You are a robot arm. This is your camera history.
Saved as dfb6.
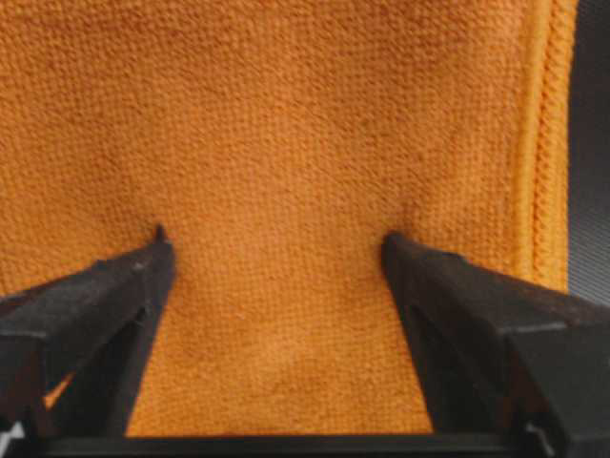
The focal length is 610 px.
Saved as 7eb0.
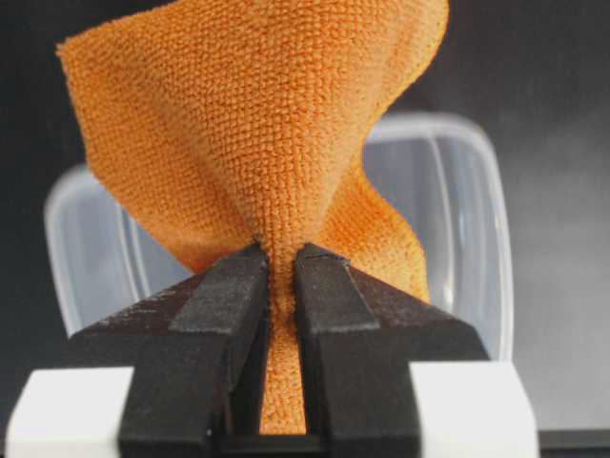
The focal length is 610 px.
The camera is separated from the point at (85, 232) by 32.6cm.
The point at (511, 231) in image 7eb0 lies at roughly 34.2cm from the camera.
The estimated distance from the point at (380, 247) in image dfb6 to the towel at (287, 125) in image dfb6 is 4.0cm.
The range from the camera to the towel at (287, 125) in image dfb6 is 15.2cm.
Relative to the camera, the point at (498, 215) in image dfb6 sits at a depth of 14.5cm.
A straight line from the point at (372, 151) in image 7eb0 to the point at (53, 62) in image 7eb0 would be 17.7cm long.
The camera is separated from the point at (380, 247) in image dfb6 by 15.9cm.
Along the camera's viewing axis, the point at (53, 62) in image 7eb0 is 32.3cm out.
